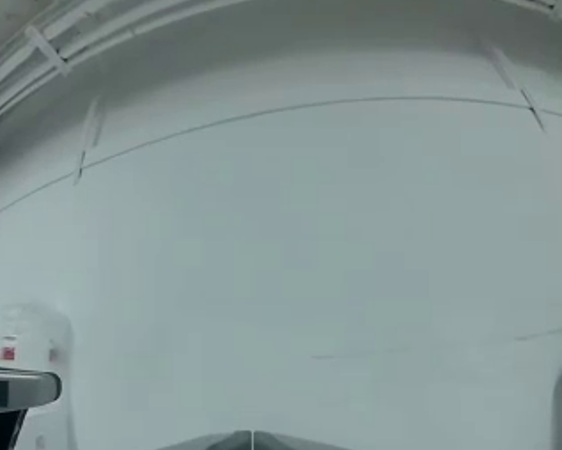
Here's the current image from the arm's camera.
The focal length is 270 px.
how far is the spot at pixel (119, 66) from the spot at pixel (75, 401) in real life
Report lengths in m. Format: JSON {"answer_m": 2.285}
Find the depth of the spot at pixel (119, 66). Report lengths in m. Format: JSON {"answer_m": 1.836}
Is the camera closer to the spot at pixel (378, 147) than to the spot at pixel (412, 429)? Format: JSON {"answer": false}
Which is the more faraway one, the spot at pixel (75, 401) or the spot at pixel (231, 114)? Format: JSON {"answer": "spot at pixel (231, 114)"}
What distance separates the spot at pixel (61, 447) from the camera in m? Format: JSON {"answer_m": 0.672}
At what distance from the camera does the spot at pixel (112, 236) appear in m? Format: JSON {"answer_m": 1.132}
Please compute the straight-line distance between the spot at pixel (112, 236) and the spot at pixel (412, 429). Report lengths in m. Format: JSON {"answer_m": 1.445}
